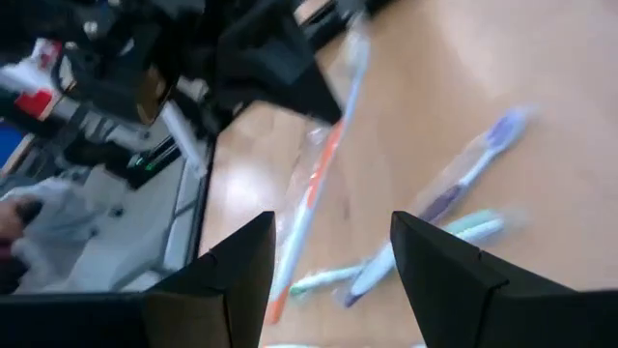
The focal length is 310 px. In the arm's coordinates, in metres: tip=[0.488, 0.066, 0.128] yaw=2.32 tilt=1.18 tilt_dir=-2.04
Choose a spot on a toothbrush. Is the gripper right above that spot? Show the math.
Toothbrush: at (500, 136)
Where the gripper would land: (465, 312)
Gap right in the image ≈ 0.061 m
Gap up in the image ≈ 0.106 m
Image right, in the arm's axes = (cos(yaw), sin(yaw)) = (cos(2.32), sin(2.32)) = (-0.681, 0.732)
Image up, in the arm's axes = (-sin(yaw), cos(yaw)) = (-0.732, -0.681)
Move = gap right · image right + gap up · image up = 0.061 · (-0.681, 0.732) + 0.106 · (-0.732, -0.681) = (-0.119, -0.028) m
Goal = tip + move = (0.488, 0.066) + (-0.119, -0.028) = (0.369, 0.038) m
Distance to move = √((-0.119)² + (-0.028)²) = 0.122 m
Lined up (within 0.02 m)? 0.122 ≥ 0.02, so no
